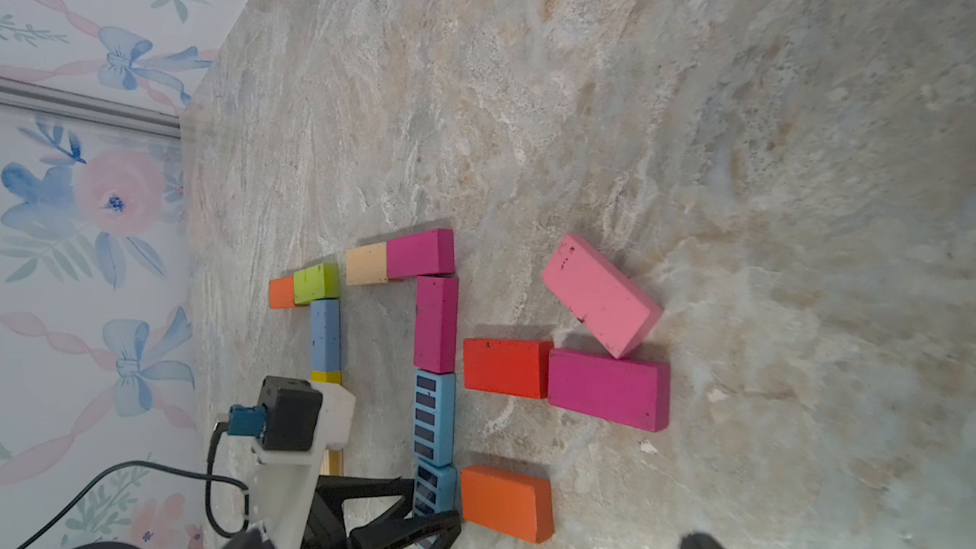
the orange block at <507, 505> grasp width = 3.6cm.
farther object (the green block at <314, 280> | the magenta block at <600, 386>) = The green block.
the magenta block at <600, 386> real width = 2.9cm.
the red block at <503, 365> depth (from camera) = 29.1cm.
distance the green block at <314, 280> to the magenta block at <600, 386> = 30.5cm.
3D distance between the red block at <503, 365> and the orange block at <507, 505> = 7.6cm.
